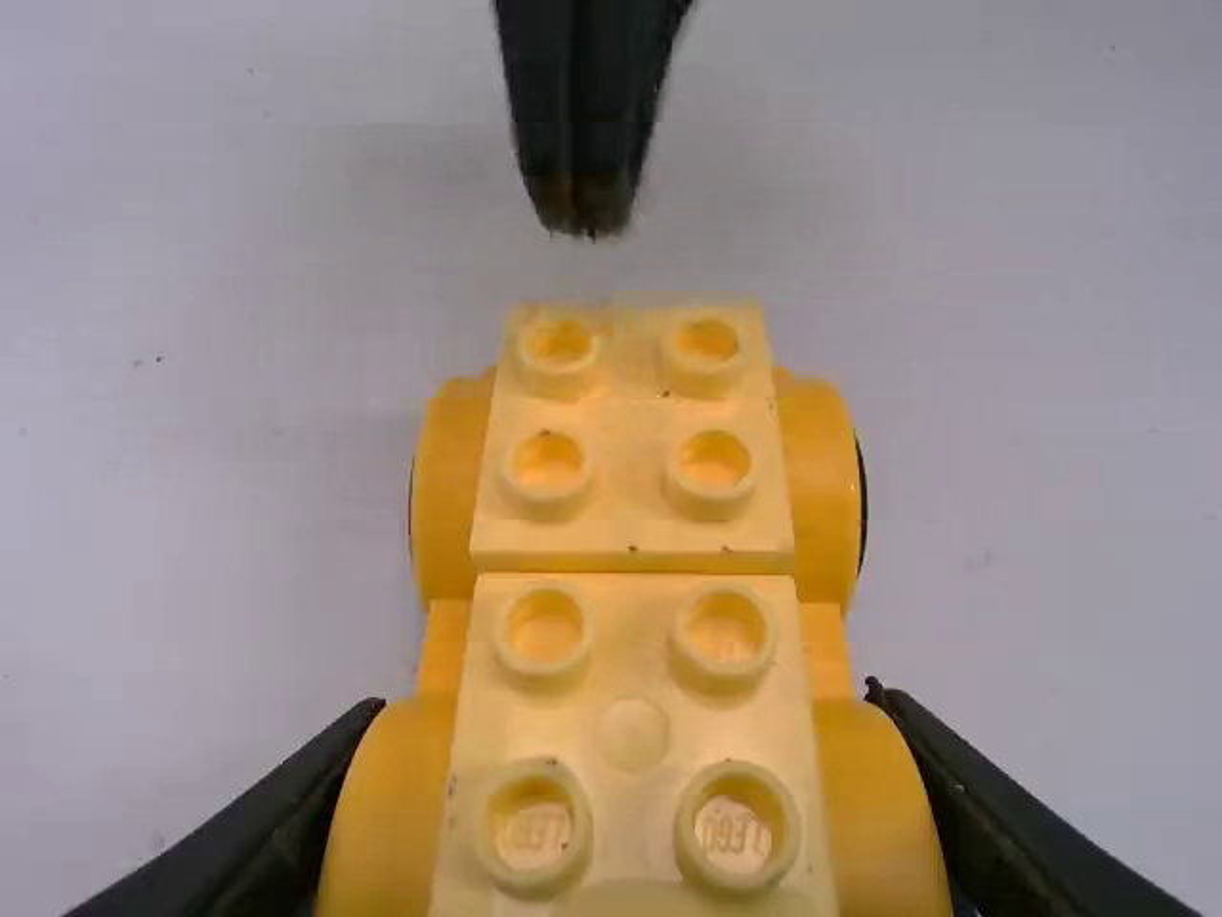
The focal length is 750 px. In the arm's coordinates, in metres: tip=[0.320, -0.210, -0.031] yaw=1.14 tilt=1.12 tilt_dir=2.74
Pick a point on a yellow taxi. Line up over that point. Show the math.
Yellow taxi: pixel (638, 652)
Going straight down, the gripper lands at: (631, 736)
Offset right in the image ~ 0.003 m
Offset up in the image ~ -0.003 m
Image right, in the arm's axes = (cos(yaw), sin(yaw)) = (cos(1.14), sin(1.14)) = (0.418, 0.909)
Image up, in the arm's axes = (-sin(yaw), cos(yaw)) = (-0.909, 0.418)
Move = offset right * image right + offset up * image up = 0.003 * (0.418, 0.909) + (-0.003) * (-0.909, 0.418) = (0.004, 0.001) m
Goal = tip + move = (0.320, -0.210) + (0.004, 0.001) = (0.324, -0.209) m
Distance to move = sqrt(0.004**2 + 0.001**2) = 0.004 m
Lined up before moving (within 0.02 m)? 0.004 < 0.02, so yes
